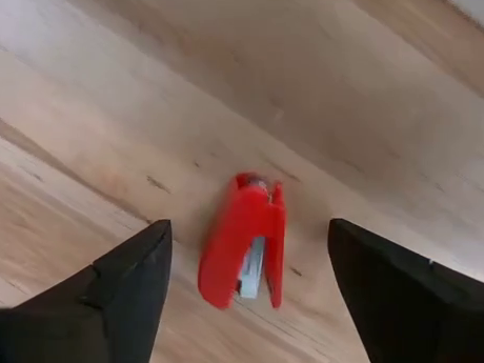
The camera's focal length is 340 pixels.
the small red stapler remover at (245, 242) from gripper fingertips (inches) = 0.5
